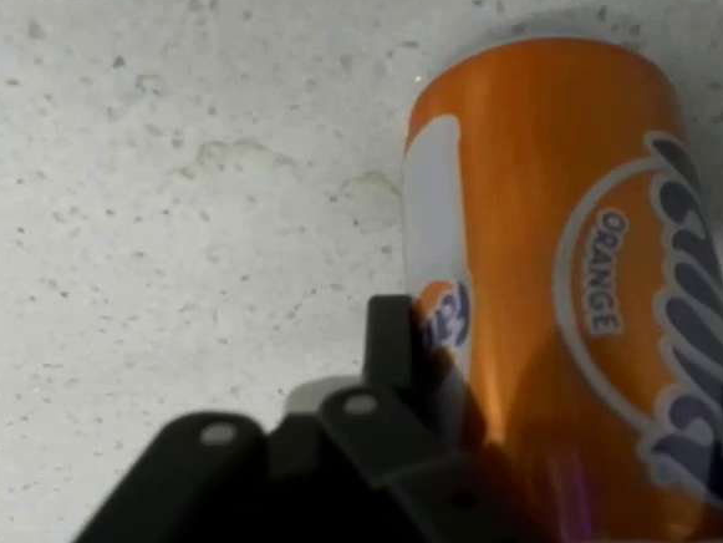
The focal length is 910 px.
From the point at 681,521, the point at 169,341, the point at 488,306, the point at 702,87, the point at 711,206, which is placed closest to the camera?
the point at 681,521

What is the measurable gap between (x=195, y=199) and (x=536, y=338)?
0.333 feet

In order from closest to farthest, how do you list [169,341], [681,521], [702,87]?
[681,521] < [702,87] < [169,341]

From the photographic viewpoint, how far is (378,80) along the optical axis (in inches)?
7.10

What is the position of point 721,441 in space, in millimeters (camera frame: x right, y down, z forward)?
(49, 23, 122)

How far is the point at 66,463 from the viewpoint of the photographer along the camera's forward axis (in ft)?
0.964

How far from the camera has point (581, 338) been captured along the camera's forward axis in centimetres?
12.8

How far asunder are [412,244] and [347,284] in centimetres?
7.0

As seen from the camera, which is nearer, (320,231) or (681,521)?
(681,521)

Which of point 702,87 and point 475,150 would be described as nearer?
point 475,150

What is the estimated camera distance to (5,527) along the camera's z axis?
0.328 m

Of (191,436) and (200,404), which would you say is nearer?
(191,436)

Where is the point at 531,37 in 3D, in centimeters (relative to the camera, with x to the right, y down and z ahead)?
(3.3, -4.5, 17.2)

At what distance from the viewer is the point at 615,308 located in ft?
0.425

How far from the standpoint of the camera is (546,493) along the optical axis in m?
0.119

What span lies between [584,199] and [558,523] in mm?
50

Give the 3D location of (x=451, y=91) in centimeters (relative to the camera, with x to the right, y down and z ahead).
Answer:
(1.6, -3.3, 16.4)

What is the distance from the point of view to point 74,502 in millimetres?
314

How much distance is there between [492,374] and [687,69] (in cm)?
8.5

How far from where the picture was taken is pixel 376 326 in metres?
0.149

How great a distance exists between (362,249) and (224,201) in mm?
35

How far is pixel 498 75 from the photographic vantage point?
159mm

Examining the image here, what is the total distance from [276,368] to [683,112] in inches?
5.05
